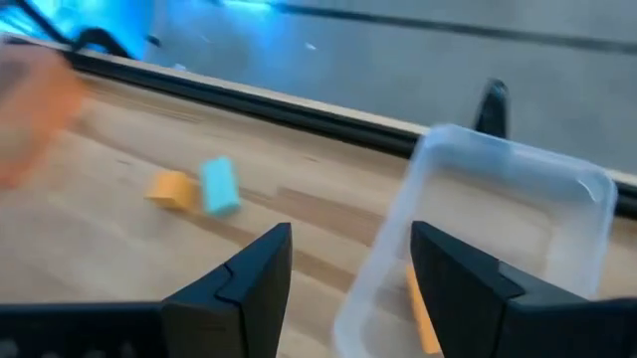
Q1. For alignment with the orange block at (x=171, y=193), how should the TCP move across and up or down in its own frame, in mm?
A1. 163 mm left / 69 mm down

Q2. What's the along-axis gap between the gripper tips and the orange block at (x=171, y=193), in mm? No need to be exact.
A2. 200 mm

